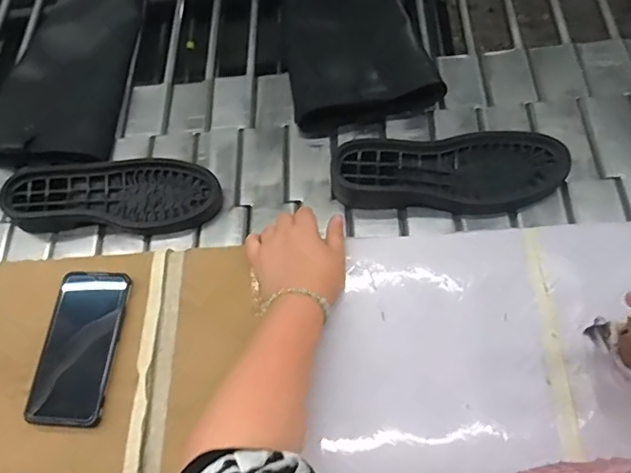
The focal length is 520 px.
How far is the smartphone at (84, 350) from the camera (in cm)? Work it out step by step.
Edges: (95, 272), (59, 426)
Physical size across the line of sight ~ 16.8 cm
Size in pixels = sqrt((95 - 59)**2 + (426 - 272)**2) = 158 px
Depth = focal length * physical size / size in pixels = 520 * 16.8 / 158 = 55.3 cm
